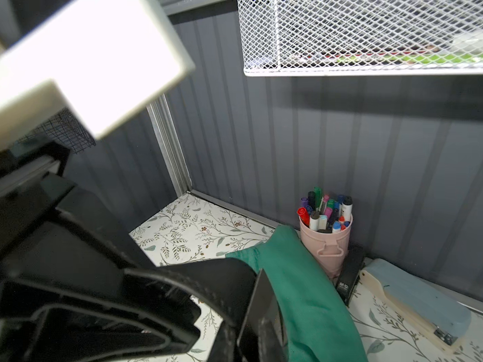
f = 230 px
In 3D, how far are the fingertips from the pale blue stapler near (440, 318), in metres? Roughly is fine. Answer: 0.36 m
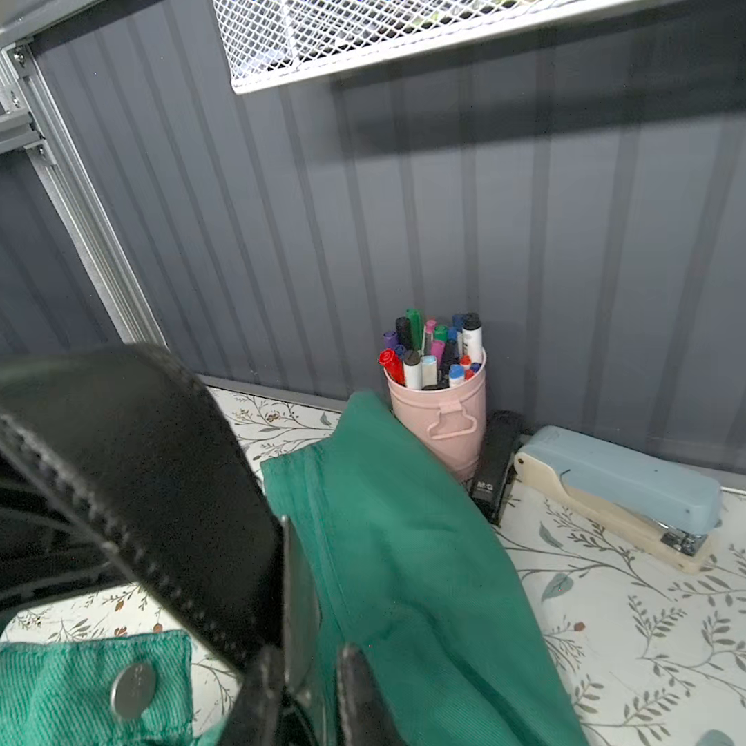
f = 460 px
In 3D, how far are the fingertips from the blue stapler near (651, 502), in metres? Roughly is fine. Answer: 0.36 m
